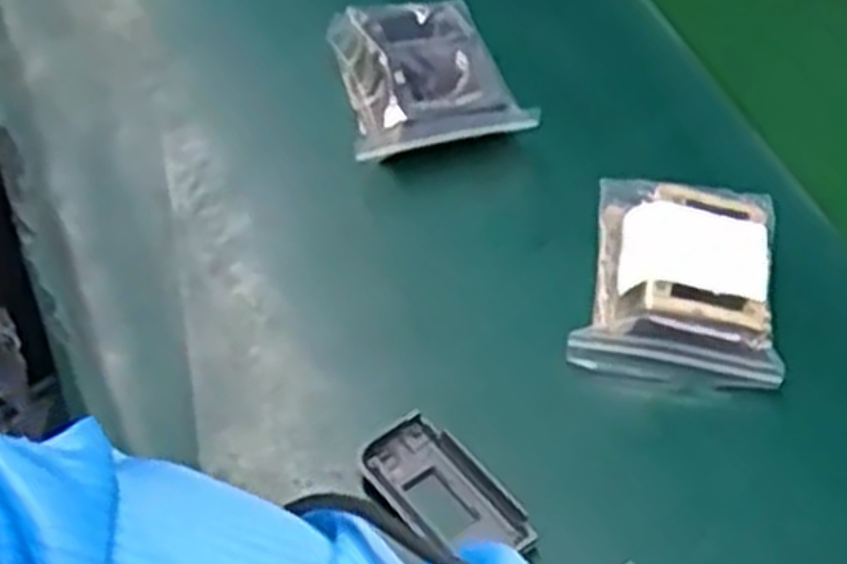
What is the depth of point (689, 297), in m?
0.512
